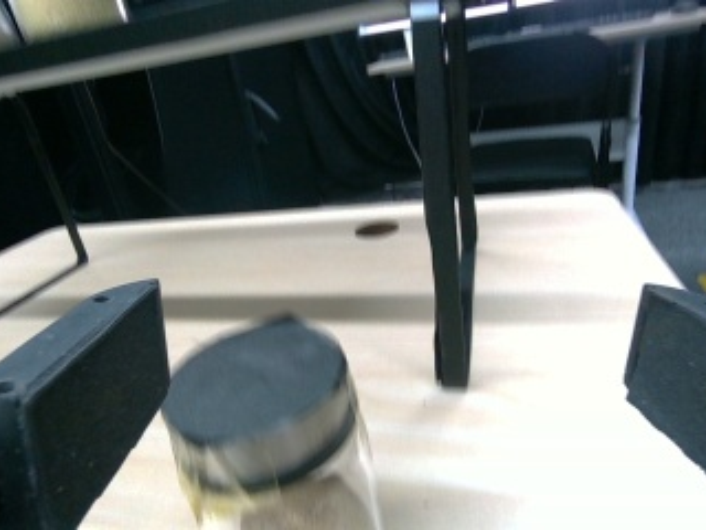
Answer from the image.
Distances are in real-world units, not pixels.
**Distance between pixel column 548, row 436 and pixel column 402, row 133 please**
Close to 86 inches.

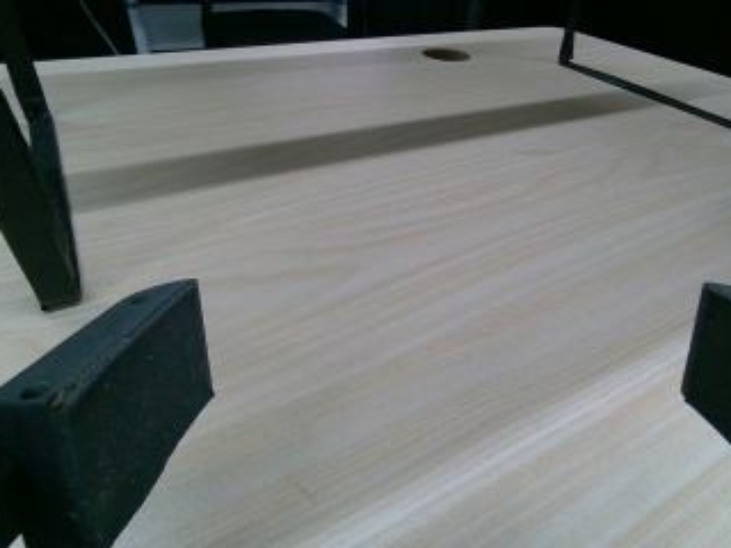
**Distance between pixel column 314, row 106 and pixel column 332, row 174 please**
Close to 4 inches.

